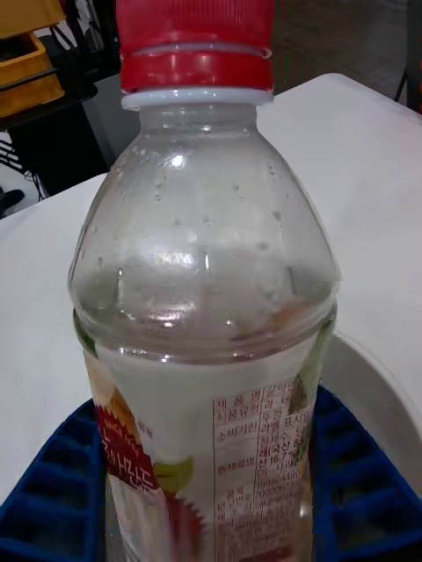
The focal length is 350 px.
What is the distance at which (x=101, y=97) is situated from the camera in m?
0.968

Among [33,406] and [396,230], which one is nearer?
[33,406]

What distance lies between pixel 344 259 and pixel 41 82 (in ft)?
2.961

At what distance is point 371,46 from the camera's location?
2364mm

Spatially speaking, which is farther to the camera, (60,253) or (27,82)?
(27,82)

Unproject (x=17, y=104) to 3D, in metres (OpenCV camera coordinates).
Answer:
(-0.511, -0.482, 0.917)

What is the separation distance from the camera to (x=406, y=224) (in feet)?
1.791

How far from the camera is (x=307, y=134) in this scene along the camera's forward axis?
70.8 cm

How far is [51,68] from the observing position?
89.9 centimetres

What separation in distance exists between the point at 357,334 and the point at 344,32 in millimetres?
2960

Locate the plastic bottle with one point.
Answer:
(207, 290)

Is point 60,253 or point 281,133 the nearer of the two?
point 60,253

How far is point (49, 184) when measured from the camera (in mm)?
1143

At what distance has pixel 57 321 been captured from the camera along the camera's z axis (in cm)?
52.2

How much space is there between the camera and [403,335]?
17.58 inches

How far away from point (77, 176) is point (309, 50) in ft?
6.974

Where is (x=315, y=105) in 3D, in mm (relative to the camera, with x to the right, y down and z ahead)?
(241, -398, 766)

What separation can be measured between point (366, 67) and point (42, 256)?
2460mm
